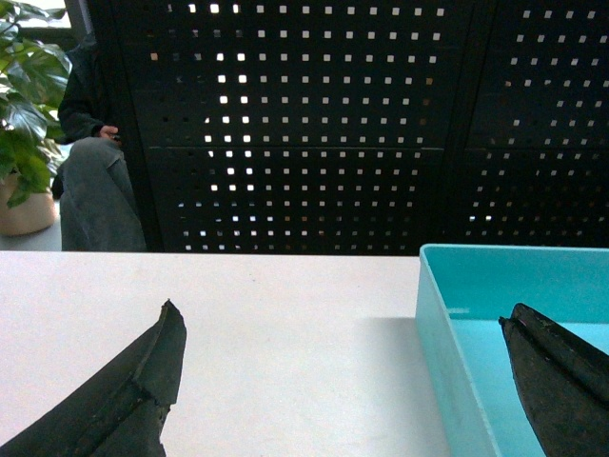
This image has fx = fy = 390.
Estimate the camera's range to the spot at pixel [113, 399]. Don't use digits. Answer: seven centimetres
how far away is the spot at pixel [405, 44] from the camera in this shot
Don't use digits. Answer: sixty-five centimetres
Please tell me the depth of the spot at pixel [379, 337] as seen from the camera. Don't use digits. Answer: forty-three centimetres
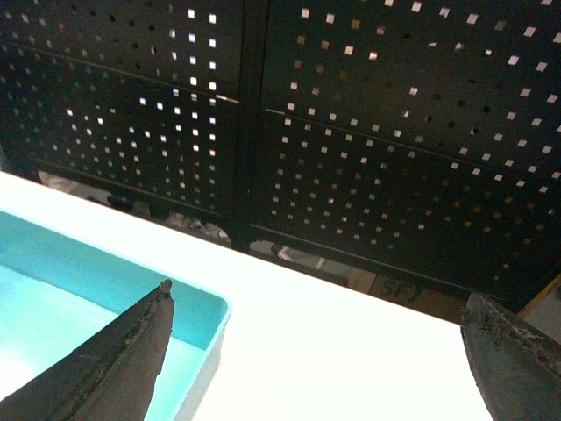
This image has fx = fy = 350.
Estimate the camera's range to the spot at pixel [293, 132]. Don't use digits. Answer: sixty-four centimetres
how far away is the spot at pixel [107, 153] from the camera in this shot
Don't use digits. Answer: eighty centimetres
Please tell me the depth of the spot at pixel [20, 59] as seen from the camera. Don't use digits. Answer: seventy centimetres
